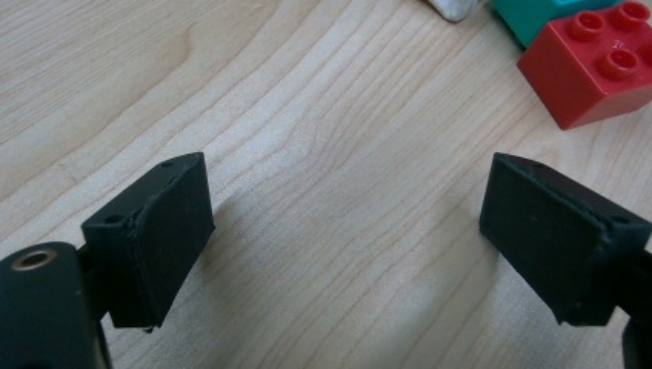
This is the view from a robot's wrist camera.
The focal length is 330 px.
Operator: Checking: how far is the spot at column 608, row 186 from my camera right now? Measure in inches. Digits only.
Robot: 4.2
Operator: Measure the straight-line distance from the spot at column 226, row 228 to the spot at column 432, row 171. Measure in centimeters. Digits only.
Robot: 6.7
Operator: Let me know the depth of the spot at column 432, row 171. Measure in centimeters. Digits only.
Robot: 10.8
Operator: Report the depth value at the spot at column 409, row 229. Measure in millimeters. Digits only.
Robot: 100
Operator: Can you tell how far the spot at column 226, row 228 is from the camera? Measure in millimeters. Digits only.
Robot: 100
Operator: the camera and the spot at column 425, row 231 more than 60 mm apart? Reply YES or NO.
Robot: YES
